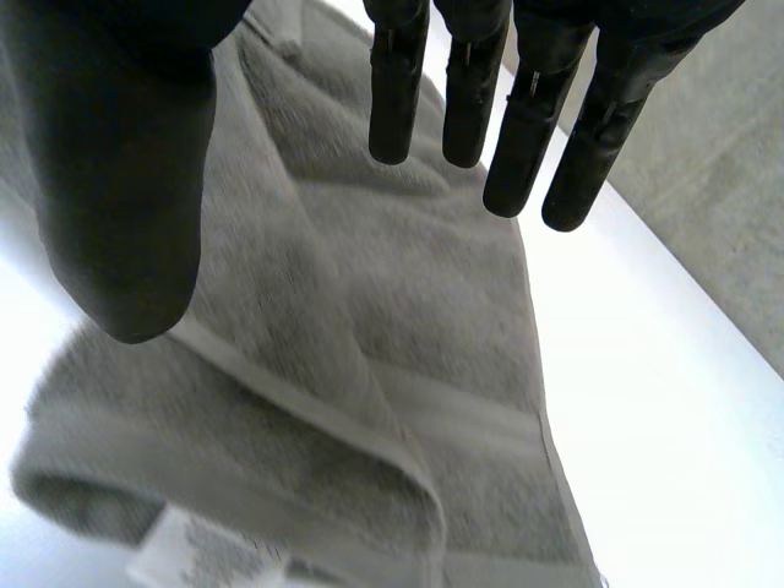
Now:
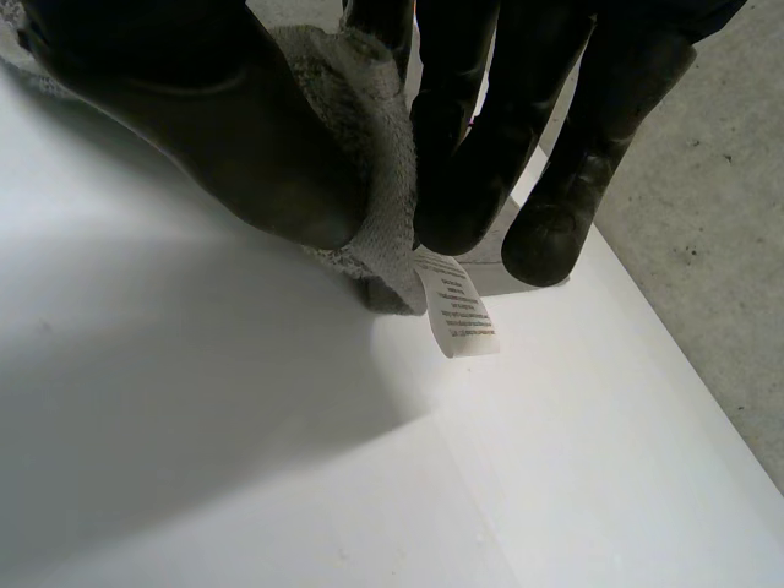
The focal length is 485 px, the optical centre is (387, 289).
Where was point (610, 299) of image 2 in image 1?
[714, 376]
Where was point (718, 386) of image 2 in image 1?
out of view
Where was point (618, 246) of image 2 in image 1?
[725, 302]
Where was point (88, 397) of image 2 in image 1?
out of view
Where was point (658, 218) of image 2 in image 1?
[771, 270]
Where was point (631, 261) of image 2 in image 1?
[743, 318]
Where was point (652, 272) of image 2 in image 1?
[770, 330]
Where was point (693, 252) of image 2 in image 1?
out of view
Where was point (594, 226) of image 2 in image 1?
[695, 280]
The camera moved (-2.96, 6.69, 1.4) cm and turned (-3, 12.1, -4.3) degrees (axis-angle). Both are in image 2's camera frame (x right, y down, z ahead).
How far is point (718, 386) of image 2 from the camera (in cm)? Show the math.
In image 1: out of view, so can't triangulate
Estimated depth ≈ 59.1 cm
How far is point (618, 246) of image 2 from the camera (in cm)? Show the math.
In image 1: (725, 302)
Lens distortion: small
Without the rotation = (725, 302) rotated by (3, -12.1, 4.3) degrees = (590, 295)
Disparity in y = 295 - 246 = 49 px
Pixels from centre = 295 - 289 = 6 px
Depth = (focal length * move down - pixels from centre * move ahead) / disparity = (485 * 6.69 - 6 * 1.4) / 49 = (3244.65 - 8.4) / 49 = 3236.25 / 49 = 66.0 cm
